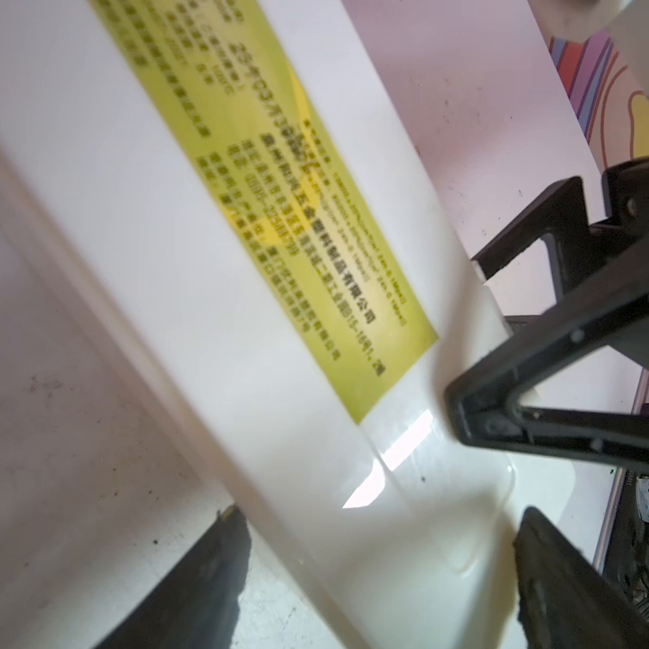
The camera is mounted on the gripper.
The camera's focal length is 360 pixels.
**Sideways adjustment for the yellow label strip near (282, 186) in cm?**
left by 1.9 cm

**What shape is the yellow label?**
It is a long, narrow rectangle.

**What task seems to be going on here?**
Gripping or handling a white object

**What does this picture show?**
A close-up shows a glossy white object with a yellow label covered in printed text, with black gripper parts around it and a pale surface behind.

